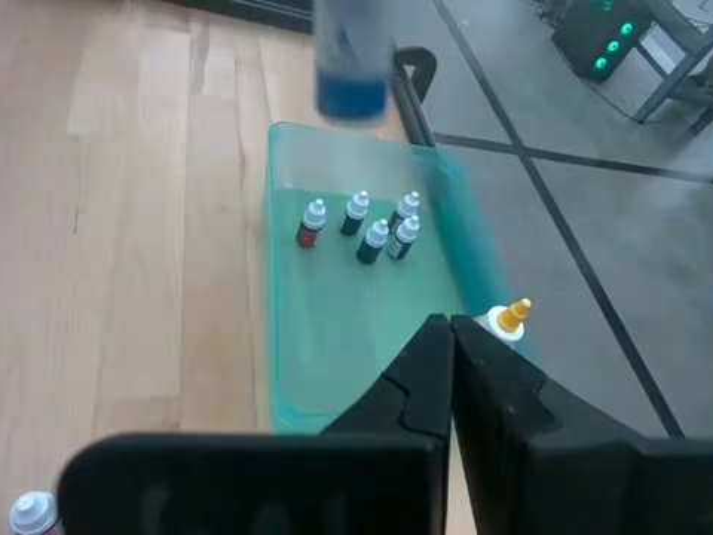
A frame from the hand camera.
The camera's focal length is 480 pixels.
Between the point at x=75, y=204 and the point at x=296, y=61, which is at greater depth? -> point at x=296, y=61
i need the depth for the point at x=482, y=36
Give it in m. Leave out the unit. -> 3.115
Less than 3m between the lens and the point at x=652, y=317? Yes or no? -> yes
